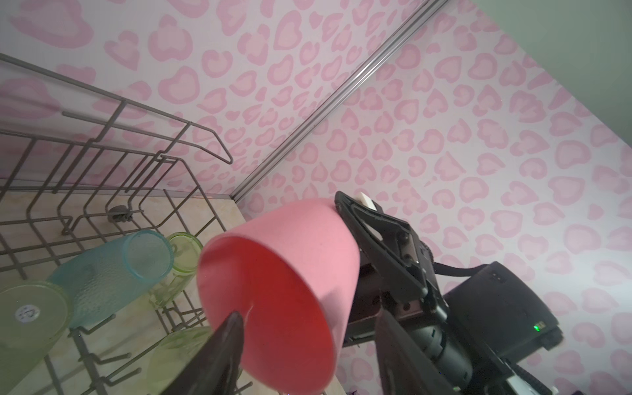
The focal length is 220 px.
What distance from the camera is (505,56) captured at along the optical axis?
610 mm

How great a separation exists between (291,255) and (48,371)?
361mm

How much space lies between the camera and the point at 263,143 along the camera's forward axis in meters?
0.703

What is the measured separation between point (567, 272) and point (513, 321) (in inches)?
25.23

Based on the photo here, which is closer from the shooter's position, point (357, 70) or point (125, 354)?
point (125, 354)

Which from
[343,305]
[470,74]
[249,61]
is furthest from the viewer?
[470,74]

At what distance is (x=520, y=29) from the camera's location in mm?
592

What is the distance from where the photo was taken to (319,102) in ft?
2.358

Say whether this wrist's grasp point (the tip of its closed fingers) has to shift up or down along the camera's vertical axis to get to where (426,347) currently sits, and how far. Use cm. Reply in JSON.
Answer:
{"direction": "down", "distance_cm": 6.3}

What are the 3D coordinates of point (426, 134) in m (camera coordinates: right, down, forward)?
(0.359, -0.178, 0.667)

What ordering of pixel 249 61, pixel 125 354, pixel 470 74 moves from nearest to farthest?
pixel 125 354 → pixel 249 61 → pixel 470 74

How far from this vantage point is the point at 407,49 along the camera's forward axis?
0.681m

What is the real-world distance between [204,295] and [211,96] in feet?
1.431

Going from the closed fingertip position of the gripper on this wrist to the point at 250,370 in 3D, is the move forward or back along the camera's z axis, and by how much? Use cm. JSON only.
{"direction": "forward", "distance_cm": 3.2}

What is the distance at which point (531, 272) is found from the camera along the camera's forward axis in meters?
0.584

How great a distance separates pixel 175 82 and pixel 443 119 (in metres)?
0.690

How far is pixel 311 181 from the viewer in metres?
0.771

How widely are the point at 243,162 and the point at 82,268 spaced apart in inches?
20.38

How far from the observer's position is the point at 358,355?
2.294 feet

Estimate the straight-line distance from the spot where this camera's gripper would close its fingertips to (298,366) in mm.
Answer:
42

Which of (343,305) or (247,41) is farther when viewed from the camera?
(247,41)

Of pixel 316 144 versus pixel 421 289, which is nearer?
pixel 421 289

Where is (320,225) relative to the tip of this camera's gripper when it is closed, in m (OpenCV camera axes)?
(0.008, -0.036, 0.029)

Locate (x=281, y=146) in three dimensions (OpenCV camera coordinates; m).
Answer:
(-0.090, -0.165, 0.774)

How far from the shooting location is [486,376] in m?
0.195

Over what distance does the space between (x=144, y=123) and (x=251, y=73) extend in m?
0.228

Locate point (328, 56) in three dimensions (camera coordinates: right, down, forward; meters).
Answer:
(0.056, -0.345, 0.577)
